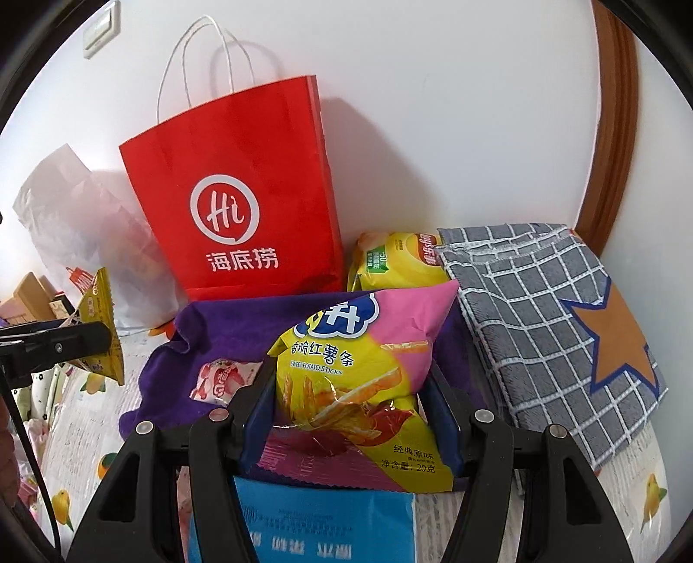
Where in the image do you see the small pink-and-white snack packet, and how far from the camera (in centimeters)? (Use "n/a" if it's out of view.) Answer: <225, 377>, 24.5 cm
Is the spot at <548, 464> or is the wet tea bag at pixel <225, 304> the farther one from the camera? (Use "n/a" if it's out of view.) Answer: n/a
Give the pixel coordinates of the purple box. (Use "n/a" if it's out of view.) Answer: <225, 329>
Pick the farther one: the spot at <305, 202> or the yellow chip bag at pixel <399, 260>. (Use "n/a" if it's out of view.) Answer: The yellow chip bag at pixel <399, 260>.
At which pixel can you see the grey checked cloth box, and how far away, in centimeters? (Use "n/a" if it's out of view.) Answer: <542, 312>, 26.3 cm
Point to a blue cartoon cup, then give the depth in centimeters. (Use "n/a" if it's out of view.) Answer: n/a
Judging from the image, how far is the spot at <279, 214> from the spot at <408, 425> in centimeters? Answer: 22.9 cm.
